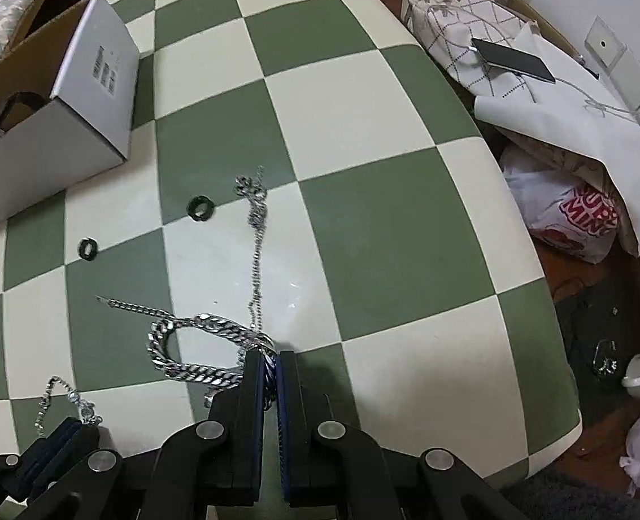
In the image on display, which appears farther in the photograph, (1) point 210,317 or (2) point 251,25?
(2) point 251,25

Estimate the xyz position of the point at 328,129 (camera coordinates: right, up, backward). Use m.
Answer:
(0.006, 0.071, -0.182)

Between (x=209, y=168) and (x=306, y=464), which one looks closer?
(x=306, y=464)

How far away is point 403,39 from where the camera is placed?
19.7 cm

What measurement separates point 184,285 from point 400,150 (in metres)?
0.132

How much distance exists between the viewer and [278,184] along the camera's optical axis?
17.5 centimetres

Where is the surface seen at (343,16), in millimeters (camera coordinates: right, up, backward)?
(24, 177, -209)

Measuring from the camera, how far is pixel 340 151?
0.177 metres

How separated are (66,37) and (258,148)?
0.199 m

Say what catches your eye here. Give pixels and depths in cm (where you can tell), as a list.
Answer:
- long thin chain (258, 239)
- open white cardboard box (46, 131): 13.9 cm
- thick silver curb chain (182, 340)
- phone (515, 58): 47.6 cm

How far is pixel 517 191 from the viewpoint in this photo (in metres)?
0.549

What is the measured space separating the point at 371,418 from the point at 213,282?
0.323 ft

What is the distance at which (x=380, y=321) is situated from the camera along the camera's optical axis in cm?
15.2

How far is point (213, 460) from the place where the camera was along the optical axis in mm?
65

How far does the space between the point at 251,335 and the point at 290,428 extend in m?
0.081

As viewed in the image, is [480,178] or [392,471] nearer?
[392,471]

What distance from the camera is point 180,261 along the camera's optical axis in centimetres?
17.0

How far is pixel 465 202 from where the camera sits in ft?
0.536
